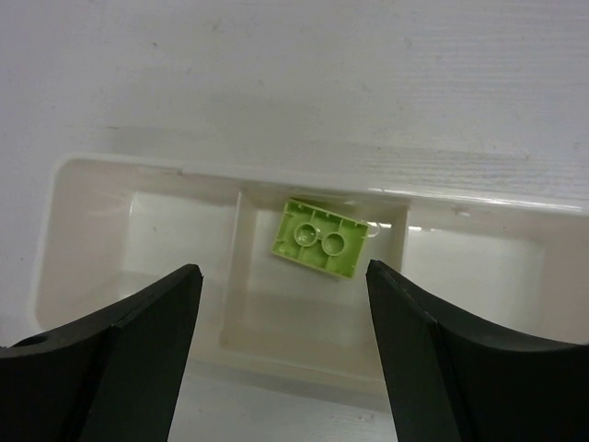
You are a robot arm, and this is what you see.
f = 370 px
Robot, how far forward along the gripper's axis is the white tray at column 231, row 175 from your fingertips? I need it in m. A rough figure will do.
~0.05 m
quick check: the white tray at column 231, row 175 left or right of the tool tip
left
